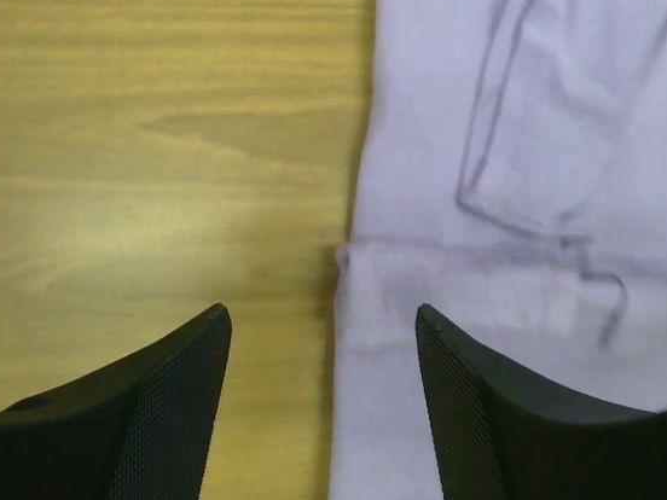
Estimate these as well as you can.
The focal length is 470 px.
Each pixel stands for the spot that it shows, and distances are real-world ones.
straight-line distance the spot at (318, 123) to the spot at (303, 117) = 8 mm.
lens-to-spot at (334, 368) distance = 247 mm.
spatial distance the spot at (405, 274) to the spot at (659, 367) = 166 mm.
